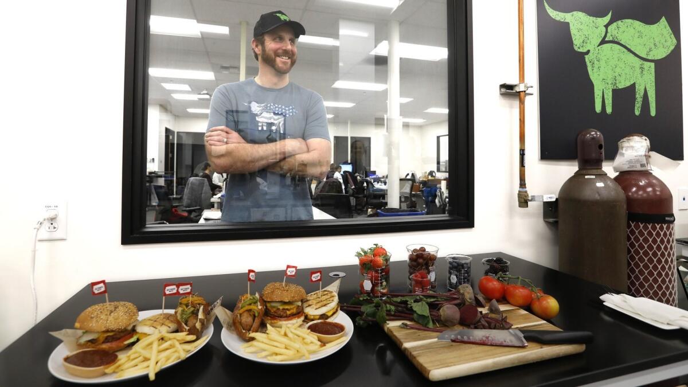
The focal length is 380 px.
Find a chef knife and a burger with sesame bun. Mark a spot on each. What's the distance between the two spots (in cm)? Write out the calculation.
Chef knife: at (515, 336), depth ≈ 77.3 cm
Burger with sesame bun: at (107, 325), depth ≈ 73.8 cm
Difference across the image ≈ 80.2 cm
Depth difference = 77.3 - 73.8 = 3.5 cm
Straight-line distance = sqrt(difference across the image^2 + depth difference^2) = sqrt(80.2^2 + 3.5^2) = 80.3 cm
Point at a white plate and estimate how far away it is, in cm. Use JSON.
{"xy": [106, 378], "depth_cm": 64.6}
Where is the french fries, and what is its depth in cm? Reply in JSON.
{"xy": [286, 344], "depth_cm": 71.4}
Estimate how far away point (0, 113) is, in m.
1.061
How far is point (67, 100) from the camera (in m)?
1.108
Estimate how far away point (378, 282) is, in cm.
102.2
